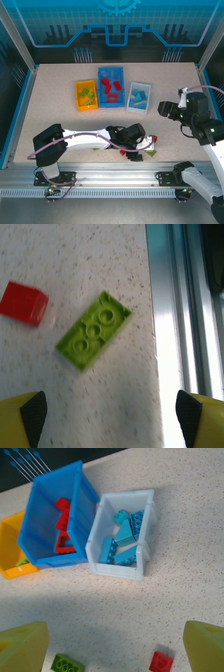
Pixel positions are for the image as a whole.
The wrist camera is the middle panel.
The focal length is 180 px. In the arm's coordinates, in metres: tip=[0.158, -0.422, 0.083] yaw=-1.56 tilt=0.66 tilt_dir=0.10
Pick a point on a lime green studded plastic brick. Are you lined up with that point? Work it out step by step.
Lime green studded plastic brick: pixel (94, 333)
Going straight down, the gripper lands at: (117, 388)
Gap right in the picture ~ -0.019 m
Gap up in the picture ~ 0.045 m
Picture right, in the arm's axes = (cos(yaw), sin(yaw)) = (cos(-1.56), sin(-1.56)) = (0.011, -1.000)
Picture up, in the arm's axes = (-sin(yaw), cos(yaw)) = (1.000, 0.011)
Move = gap right * picture right + gap up * picture up = -0.019 * (0.011, -1.000) + 0.045 * (1.000, 0.011) = (0.045, 0.019) m
Goal = tip + move = (0.158, -0.422) + (0.045, 0.019) = (0.203, -0.403) m
Distance to move = sqrt(0.045**2 + 0.019**2) = 0.049 m
Lined up (within 0.02 m)? 0.049 >= 0.02, so no
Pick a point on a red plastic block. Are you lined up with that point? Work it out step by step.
Red plastic block: pixel (23, 303)
Going straight down, the gripper lands at: (117, 388)
Gap right in the picture ~ -0.080 m
Gap up in the picture ~ 0.072 m
Picture right, in the arm's axes = (cos(yaw), sin(yaw)) = (cos(-1.56), sin(-1.56)) = (0.011, -1.000)
Picture up, in the arm's axes = (-sin(yaw), cos(yaw)) = (1.000, 0.011)
Move = gap right * picture right + gap up * picture up = -0.080 * (0.011, -1.000) + 0.072 * (1.000, 0.011) = (0.071, 0.081) m
Goal = tip + move = (0.158, -0.422) + (0.071, 0.081) = (0.229, -0.341) m
Distance to move = sqrt(0.071**2 + 0.081**2) = 0.108 m
Lined up (within 0.02 m)? 0.108 >= 0.02, so no
